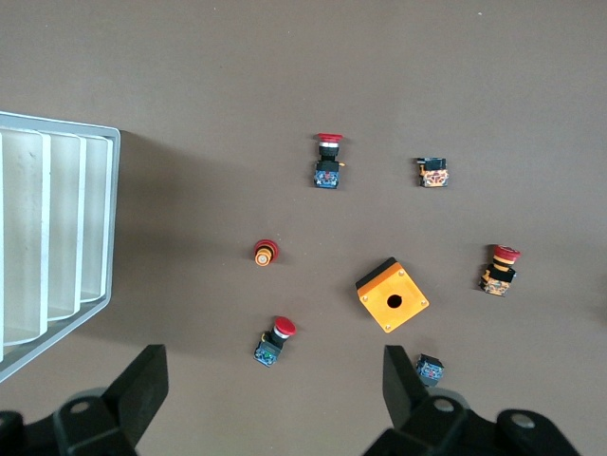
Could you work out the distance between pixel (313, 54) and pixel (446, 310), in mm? 450mm
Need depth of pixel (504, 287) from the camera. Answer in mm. 567mm
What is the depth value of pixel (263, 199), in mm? 572mm
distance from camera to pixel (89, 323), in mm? 622mm
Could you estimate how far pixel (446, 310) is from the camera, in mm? 606mm
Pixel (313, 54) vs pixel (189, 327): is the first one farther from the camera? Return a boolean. false
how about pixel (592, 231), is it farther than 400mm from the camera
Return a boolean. true
